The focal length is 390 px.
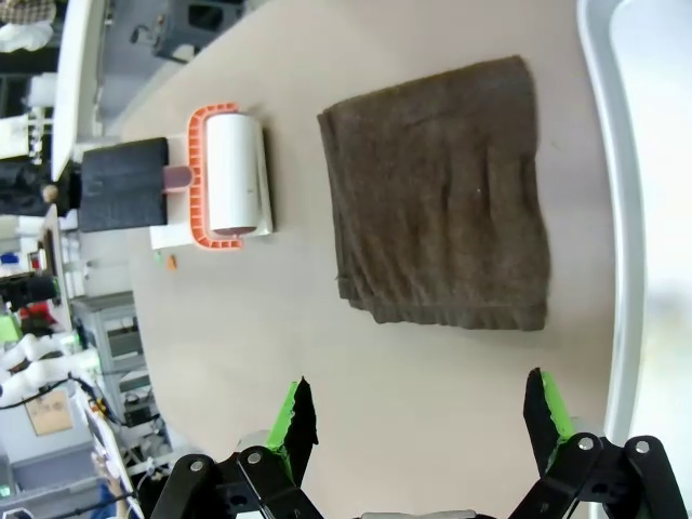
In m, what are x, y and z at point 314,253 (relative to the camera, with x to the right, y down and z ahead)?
(-0.022, -0.015, 0.335)

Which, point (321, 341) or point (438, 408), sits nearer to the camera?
point (438, 408)

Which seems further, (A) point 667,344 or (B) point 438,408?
(B) point 438,408

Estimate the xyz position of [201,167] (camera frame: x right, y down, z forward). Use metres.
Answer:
(-0.122, -0.092, 0.324)

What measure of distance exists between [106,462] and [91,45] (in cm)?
222.1

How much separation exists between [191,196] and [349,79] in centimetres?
16.5

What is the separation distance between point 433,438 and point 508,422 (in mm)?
66

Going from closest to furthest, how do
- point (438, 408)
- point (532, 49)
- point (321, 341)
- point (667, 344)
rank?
point (667, 344) → point (532, 49) → point (438, 408) → point (321, 341)

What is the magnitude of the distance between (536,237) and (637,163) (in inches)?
2.89

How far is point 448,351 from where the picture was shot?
10.28 inches

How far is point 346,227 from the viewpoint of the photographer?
300 millimetres

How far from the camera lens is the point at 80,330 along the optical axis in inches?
73.06

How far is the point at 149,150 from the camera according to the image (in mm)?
299

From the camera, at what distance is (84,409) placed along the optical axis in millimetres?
2005

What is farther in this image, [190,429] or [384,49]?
[190,429]

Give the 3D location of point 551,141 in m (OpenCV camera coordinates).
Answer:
(0.120, -0.074, 0.194)

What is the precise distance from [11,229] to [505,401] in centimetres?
539.9

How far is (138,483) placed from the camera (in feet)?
5.638

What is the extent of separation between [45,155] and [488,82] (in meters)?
4.745

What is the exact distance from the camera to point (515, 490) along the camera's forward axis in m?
0.234

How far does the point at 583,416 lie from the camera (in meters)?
0.199

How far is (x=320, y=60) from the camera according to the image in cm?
29.8

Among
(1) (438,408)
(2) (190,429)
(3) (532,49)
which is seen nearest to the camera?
(3) (532,49)
